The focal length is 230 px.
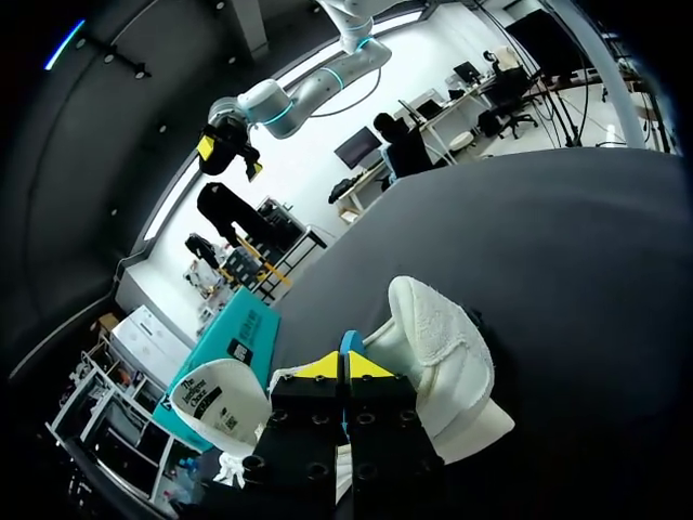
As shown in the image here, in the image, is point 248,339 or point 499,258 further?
point 248,339

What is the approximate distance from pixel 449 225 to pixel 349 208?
8.948ft

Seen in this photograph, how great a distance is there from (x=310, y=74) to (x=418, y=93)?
5.621 ft

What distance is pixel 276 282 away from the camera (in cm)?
320.4

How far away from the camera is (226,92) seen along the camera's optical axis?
6.813ft

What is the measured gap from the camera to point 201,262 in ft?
9.814

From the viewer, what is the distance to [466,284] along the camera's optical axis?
0.741 feet

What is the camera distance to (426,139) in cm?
278.5

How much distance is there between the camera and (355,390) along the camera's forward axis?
7.5 centimetres

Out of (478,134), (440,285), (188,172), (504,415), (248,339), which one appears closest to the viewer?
(504,415)

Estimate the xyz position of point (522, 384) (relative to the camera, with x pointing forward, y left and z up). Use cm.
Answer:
(10.6, -12.3, -8.2)

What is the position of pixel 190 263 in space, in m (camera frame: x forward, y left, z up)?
(2.973, 2.402, 0.031)

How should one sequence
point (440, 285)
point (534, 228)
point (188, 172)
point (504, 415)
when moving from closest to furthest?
point (504, 415)
point (534, 228)
point (440, 285)
point (188, 172)

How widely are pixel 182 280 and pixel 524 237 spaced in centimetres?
397.8

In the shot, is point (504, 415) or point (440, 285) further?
point (440, 285)

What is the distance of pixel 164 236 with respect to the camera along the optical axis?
280.8 cm

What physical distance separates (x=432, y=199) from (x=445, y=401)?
466mm

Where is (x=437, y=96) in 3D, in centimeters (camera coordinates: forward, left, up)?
(276.1, -152.5, 276.1)

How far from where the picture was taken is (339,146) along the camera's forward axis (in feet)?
9.155

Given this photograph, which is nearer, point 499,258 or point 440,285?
point 499,258

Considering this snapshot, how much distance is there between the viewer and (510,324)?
0.491 feet

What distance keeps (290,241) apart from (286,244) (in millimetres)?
66

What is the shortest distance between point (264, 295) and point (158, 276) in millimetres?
1955
